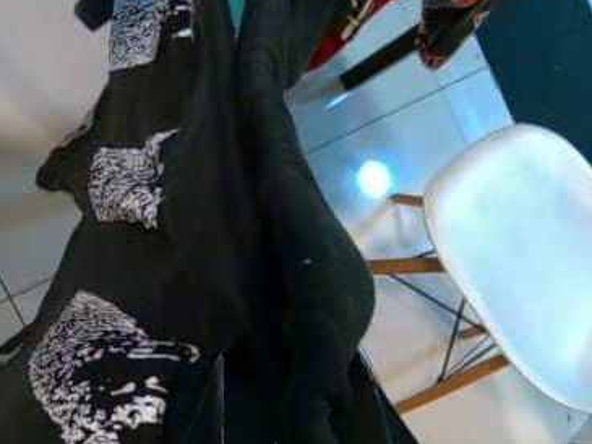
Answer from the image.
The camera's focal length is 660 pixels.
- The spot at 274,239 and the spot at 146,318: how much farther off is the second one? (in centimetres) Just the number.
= 3.9
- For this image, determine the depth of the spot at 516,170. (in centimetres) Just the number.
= 104.5
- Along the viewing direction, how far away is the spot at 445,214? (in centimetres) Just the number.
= 94.0
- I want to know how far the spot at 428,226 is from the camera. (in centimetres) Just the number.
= 91.5
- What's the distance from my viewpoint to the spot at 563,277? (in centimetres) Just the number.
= 103.1
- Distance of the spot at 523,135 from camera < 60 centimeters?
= Nope.
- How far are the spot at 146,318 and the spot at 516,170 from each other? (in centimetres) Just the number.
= 99.4
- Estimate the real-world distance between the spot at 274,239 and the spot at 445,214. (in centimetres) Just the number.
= 88.0
